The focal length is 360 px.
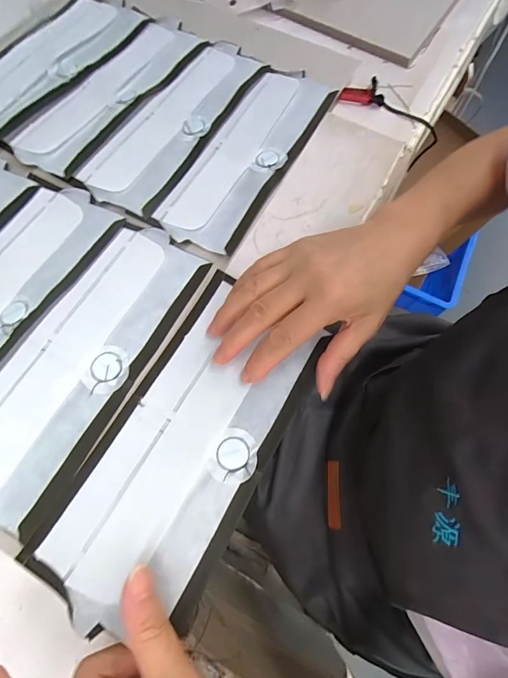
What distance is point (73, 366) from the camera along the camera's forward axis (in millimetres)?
266

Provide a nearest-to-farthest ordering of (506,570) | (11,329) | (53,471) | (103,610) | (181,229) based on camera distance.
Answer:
(506,570) < (103,610) < (53,471) < (11,329) < (181,229)

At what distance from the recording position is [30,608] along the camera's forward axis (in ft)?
0.763

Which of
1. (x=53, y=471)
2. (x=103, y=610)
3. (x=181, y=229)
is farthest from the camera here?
(x=181, y=229)

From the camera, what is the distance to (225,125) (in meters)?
0.347

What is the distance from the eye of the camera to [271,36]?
424mm

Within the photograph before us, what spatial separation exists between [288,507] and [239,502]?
0.210 m

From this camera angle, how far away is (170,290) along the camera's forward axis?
290 millimetres

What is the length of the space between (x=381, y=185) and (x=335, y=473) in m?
0.308

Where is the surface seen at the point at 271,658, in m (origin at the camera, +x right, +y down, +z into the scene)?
(0.016, 0.289, 0.324)

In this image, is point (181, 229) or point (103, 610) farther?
point (181, 229)

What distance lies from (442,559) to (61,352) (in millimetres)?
290

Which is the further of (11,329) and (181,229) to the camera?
(181,229)

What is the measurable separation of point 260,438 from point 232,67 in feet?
1.273

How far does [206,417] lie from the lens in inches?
10.03

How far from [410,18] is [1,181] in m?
0.827

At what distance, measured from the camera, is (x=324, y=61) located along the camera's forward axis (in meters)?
0.420

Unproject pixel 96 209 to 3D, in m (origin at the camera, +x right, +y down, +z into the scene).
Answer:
(-0.139, -0.114, 0.316)

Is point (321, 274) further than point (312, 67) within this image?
No

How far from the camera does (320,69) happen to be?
1.418ft

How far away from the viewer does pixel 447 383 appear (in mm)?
267

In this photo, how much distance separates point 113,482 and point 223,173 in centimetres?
28.0

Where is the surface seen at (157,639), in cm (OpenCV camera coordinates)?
(-4.8, 15.0, 17.9)
